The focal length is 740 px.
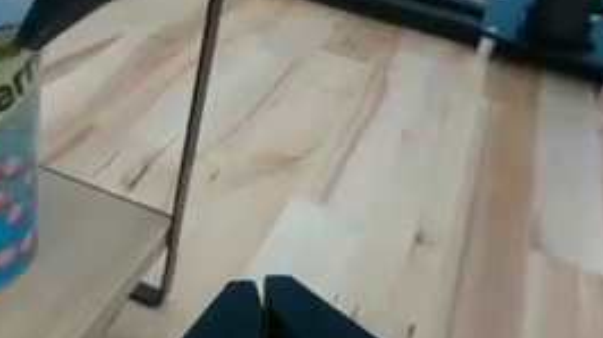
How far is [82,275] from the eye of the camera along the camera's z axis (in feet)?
0.86

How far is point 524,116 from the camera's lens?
58.0cm

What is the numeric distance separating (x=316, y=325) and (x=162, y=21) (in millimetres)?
534

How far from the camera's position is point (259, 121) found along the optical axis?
0.48 m

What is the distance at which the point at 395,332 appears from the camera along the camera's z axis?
1.133 feet

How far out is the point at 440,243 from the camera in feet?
1.36

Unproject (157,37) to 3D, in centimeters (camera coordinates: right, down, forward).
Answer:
(-11.3, -10.2, 56.2)

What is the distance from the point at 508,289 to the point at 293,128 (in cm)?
17.0

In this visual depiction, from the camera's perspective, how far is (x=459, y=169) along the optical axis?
48.9 cm

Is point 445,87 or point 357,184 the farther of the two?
point 445,87

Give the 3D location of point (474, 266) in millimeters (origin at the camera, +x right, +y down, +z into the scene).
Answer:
(89, 52, 404)

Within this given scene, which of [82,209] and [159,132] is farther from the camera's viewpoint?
[159,132]

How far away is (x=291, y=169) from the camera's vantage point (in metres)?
0.44

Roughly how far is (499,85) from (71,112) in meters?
0.35

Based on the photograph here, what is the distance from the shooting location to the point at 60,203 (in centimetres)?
29.6

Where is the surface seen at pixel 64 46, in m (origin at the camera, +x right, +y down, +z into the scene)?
(-0.173, -0.089, 0.517)

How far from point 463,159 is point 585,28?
246 millimetres

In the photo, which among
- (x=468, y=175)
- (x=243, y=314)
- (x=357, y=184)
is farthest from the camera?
(x=468, y=175)

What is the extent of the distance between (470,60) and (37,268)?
18.96 inches

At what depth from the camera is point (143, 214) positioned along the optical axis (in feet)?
0.99

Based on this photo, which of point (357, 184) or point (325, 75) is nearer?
point (357, 184)

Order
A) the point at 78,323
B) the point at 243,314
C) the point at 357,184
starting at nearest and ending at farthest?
1. the point at 243,314
2. the point at 78,323
3. the point at 357,184

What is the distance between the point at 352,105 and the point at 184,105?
0.406 feet
